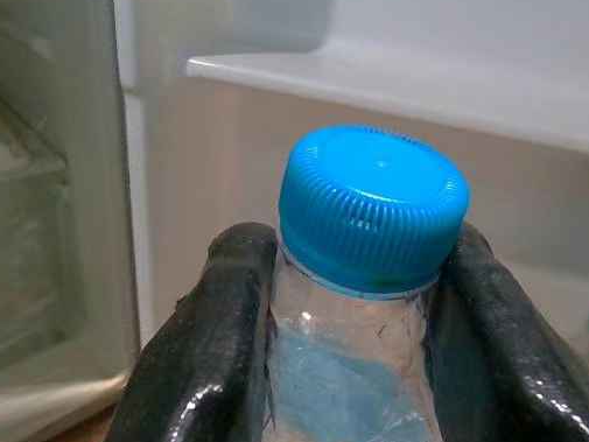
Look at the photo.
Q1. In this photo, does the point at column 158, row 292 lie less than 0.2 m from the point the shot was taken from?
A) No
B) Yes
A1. A)

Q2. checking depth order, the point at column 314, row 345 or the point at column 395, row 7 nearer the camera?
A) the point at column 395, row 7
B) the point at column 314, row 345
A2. B)

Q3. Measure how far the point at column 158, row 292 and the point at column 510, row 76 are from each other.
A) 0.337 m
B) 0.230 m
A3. B)

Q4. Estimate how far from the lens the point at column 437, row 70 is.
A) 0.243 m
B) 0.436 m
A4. A)

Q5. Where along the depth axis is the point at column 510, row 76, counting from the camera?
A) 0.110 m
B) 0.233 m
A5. B)

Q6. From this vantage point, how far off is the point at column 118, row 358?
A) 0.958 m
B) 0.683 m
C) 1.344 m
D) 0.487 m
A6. D)

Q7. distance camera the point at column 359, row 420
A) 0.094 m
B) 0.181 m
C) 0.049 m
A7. A)

